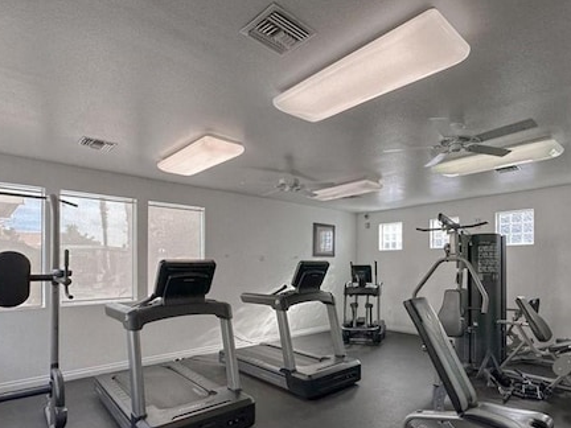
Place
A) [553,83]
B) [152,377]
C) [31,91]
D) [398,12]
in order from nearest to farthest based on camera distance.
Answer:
1. [398,12]
2. [553,83]
3. [31,91]
4. [152,377]

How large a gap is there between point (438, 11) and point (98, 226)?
465 centimetres

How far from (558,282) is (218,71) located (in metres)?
5.48

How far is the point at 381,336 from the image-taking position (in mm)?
6027

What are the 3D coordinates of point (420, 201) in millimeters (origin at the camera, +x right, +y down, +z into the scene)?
(2592, -216, 6376)

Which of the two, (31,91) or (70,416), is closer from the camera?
(31,91)

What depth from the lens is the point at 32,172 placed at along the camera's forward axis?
14.3ft

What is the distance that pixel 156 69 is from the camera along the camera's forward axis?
7.47ft

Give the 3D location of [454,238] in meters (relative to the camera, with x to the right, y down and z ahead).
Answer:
(1.58, 0.23, 3.07)

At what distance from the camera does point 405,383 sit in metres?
3.84

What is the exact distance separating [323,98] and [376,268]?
5.27 meters

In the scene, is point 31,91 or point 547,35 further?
point 31,91

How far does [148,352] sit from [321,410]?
2.78m

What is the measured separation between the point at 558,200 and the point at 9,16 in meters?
6.26

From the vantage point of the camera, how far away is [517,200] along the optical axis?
17.6 ft

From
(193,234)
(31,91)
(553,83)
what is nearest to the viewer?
(553,83)

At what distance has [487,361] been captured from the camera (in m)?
3.96

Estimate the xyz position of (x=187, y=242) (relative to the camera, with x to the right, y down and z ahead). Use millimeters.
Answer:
(-1479, 471, 5577)

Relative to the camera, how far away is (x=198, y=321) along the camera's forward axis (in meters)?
5.42

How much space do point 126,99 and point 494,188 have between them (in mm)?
5044

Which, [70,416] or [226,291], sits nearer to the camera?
[70,416]

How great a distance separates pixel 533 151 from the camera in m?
3.01

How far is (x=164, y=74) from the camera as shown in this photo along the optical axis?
2.33m
